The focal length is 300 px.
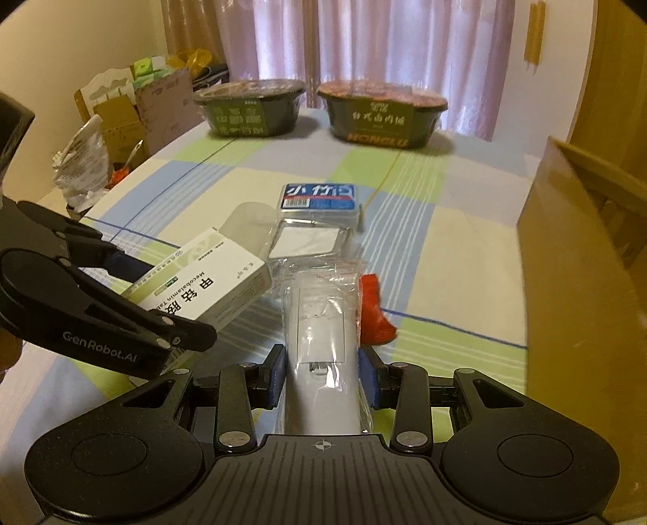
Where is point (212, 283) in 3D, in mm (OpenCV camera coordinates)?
(-73, 3, 193)

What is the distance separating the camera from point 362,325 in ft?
0.74

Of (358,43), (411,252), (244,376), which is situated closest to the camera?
(244,376)

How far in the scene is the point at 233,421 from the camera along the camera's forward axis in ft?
0.21

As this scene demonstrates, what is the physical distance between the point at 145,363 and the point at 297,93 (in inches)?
18.61

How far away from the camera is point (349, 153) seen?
0.44 meters

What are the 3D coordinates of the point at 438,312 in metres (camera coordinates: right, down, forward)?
(0.100, 0.029, 0.245)

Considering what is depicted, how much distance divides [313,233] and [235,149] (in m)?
0.30

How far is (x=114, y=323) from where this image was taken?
0.11 meters

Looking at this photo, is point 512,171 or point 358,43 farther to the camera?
point 358,43

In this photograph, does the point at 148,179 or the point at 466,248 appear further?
the point at 148,179

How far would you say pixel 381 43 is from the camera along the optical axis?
3.345 ft

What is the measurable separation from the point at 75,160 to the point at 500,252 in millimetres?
1263

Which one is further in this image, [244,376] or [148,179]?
[148,179]

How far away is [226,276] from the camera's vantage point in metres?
0.20

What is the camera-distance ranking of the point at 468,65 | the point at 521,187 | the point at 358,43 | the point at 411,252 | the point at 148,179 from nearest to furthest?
the point at 411,252, the point at 521,187, the point at 148,179, the point at 468,65, the point at 358,43

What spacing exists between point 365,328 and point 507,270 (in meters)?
0.17

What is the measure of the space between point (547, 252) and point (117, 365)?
312mm

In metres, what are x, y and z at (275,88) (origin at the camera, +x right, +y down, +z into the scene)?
(-0.080, -0.327, 0.443)

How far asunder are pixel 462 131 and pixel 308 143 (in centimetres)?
109.0

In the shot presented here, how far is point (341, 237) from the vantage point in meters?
0.27

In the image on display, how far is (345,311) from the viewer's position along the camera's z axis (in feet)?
0.47

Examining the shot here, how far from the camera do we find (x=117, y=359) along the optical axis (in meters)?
0.10
